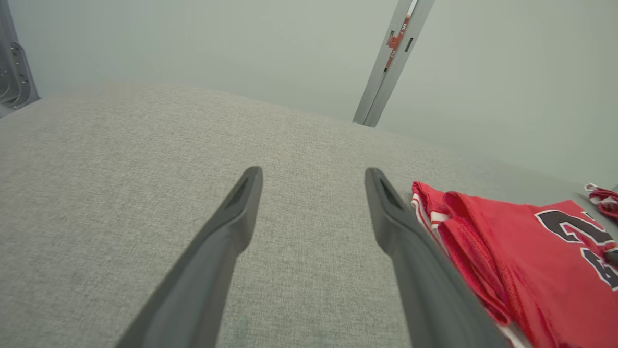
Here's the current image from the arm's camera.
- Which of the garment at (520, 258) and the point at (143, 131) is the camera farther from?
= point at (143, 131)
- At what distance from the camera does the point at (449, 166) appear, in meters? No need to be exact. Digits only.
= 0.39
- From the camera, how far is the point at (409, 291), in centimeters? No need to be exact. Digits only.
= 7
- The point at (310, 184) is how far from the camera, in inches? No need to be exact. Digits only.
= 11
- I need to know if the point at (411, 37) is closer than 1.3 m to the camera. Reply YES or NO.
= YES
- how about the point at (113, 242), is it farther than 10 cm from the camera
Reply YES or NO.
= YES
